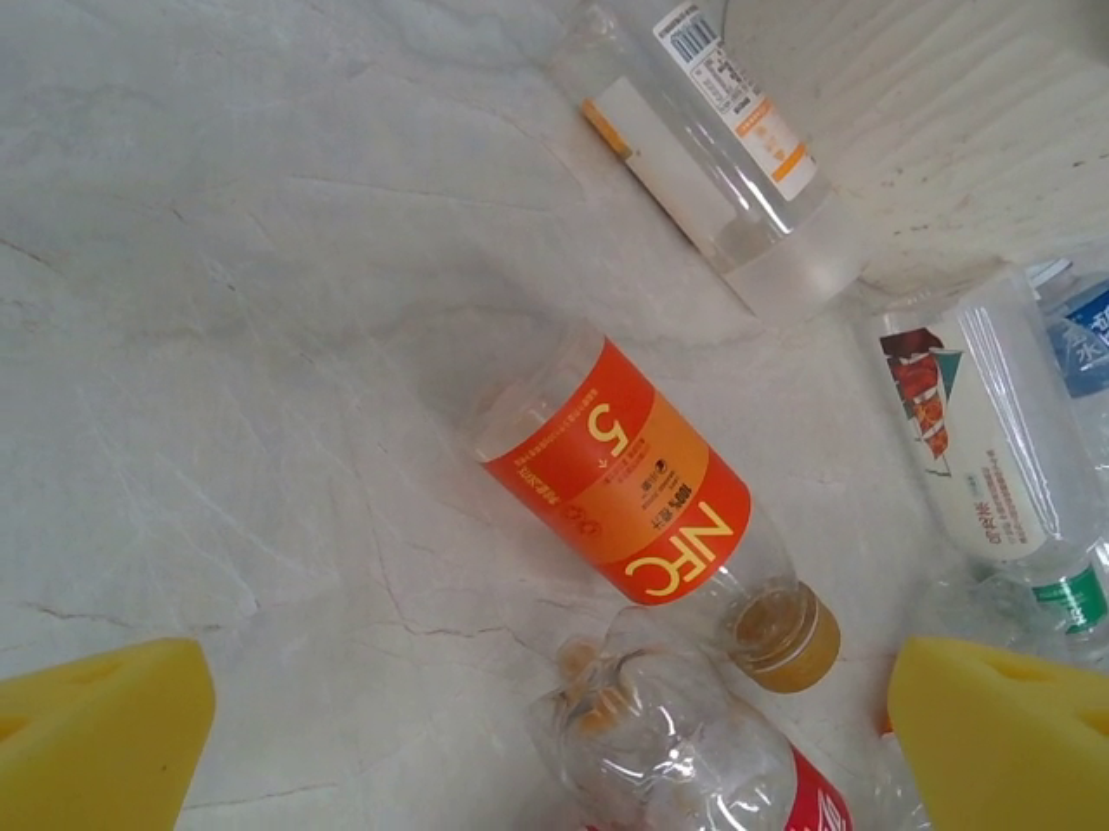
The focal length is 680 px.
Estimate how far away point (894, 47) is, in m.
0.26
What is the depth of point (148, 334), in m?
0.21
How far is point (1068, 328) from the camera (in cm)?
38.0
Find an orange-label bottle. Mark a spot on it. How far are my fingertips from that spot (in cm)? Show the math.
Where the fingertips would meet: at (550, 674), depth: about 9.3 cm
Orange-label bottle: at (617, 471), depth: about 20.1 cm
Ahead = object depth - fingertip depth = 20.1 - 9.3 = 10.8 cm
Right of the fingertips: about 2.1 cm
Down from the fingertips: about -1.9 cm
Straight-line distance = sqrt(ahead^2 + right^2 + down^2) = sqrt(10.8^2 + 2.1^2 + (-1.9)^2) = 11.2 cm
